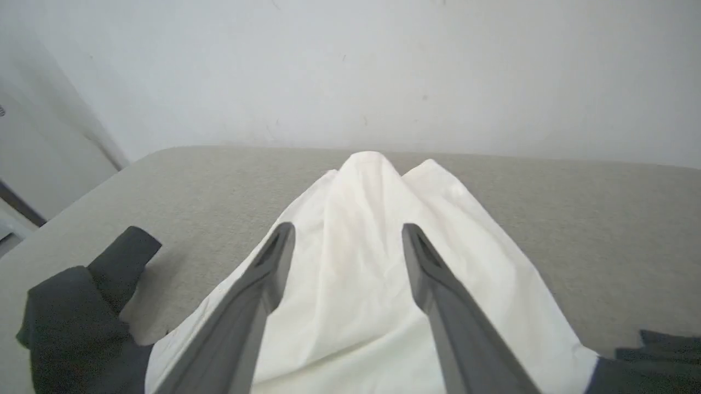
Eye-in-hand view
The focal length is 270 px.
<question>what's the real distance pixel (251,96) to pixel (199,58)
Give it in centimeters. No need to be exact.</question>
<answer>Approx. 14 cm.</answer>
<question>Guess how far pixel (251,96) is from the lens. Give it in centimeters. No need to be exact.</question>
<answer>Approx. 63 cm.</answer>
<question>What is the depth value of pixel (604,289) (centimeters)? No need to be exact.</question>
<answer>Approx. 21 cm.</answer>
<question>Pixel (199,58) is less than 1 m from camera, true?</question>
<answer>Yes.</answer>
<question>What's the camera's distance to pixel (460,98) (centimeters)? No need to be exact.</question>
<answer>Approx. 48 cm.</answer>
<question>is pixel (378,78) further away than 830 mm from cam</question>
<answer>No.</answer>
